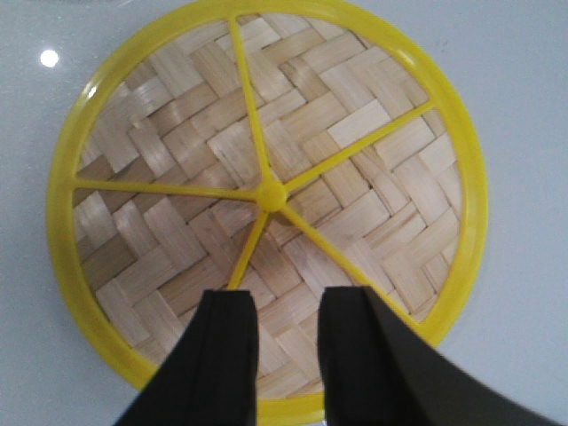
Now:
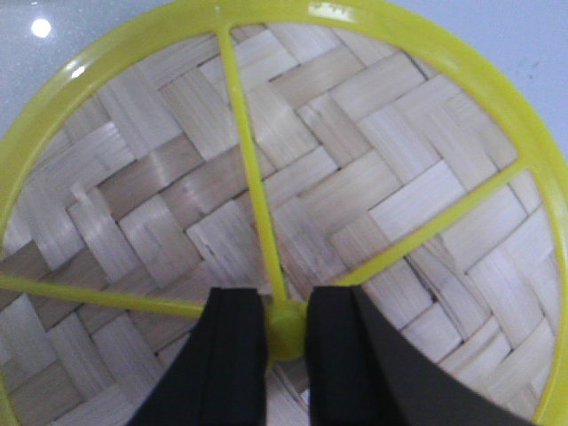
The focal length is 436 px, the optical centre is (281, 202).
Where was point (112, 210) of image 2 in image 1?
[157, 131]
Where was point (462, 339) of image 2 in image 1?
[390, 214]
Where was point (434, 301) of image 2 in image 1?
[370, 188]
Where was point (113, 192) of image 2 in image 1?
[158, 119]
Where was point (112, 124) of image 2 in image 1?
[157, 78]
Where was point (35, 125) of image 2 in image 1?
[105, 79]
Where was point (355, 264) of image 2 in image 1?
[317, 162]
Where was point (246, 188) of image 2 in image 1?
[246, 114]
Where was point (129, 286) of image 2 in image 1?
[169, 179]
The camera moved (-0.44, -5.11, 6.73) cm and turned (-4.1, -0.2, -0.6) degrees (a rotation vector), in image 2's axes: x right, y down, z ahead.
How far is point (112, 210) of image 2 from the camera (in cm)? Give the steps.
In image 1: (157, 131)
Lens distortion: small
Corrected for the turn = (157, 131) rotated by (4.1, 0.2, 0.6) degrees = (158, 97)
Shift in y = 97 - 210 = -113 px
Pixels from centre = 97 - 202 = -105 px
Depth = (focal length · move down - pixels from centre · move ahead) / shift = (436 · (-5.11) - (-105) · 6.73) / (-113) = (-2227.96 - (-706.65)) / (-113) = -1521.31 / (-113) = 13.5 cm
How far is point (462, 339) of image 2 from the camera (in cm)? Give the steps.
In image 1: (390, 214)
Lens distortion: small
Corrected for the turn = (390, 214) rotated by (4.1, 0.2, 0.6) degrees = (392, 184)
Shift in y = 184 - 339 = -155 px
Pixels from centre = 184 - 202 = -18 px
Depth = (focal length · move down - pixels from centre · move ahead) / shift = (436 · (-5.11) - (-18) · 6.73) / (-155) = (-2227.96 - (-121.14)) / (-155) = -2106.82 / (-155) = 13.6 cm
